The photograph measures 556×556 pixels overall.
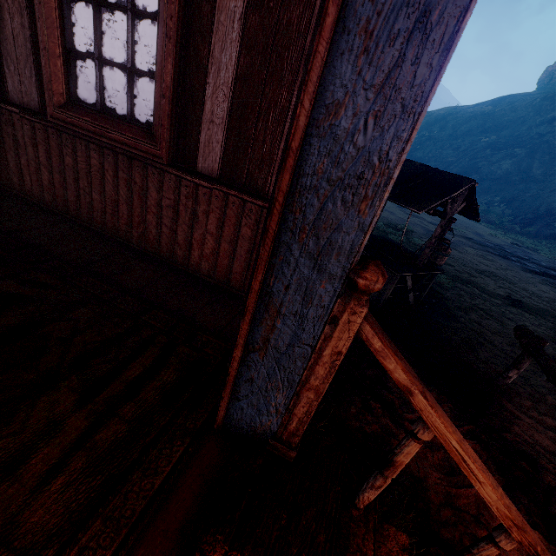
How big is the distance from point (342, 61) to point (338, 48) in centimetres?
3

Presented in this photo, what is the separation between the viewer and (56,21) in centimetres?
202

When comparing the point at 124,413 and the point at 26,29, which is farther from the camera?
the point at 26,29

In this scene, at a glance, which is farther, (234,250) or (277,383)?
(234,250)

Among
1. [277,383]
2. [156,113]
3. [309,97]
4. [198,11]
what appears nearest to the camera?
[309,97]

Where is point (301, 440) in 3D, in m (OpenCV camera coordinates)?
(0.12, 0.82, 1.40)

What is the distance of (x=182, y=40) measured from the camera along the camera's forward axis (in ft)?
5.98

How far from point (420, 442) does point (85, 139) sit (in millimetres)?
3094

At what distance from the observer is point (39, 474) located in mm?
1043

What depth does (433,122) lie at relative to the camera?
37.7 metres

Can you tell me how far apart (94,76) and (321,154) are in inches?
185

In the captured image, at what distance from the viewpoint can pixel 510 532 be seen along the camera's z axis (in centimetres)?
104

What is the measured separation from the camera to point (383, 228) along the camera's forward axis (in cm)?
973

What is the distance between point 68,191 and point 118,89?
302 cm

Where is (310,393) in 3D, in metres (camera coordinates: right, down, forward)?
(0.13, 0.45, 1.10)

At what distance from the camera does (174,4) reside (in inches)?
66.5

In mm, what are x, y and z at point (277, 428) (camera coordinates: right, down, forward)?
(-2, 679, 1252)

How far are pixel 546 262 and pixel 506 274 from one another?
5776 millimetres

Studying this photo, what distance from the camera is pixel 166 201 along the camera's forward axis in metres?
2.31

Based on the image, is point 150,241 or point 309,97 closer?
point 309,97

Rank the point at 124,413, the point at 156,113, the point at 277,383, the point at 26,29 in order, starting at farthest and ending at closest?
1. the point at 26,29
2. the point at 156,113
3. the point at 124,413
4. the point at 277,383

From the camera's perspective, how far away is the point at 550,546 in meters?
2.24

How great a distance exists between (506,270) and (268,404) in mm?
11618
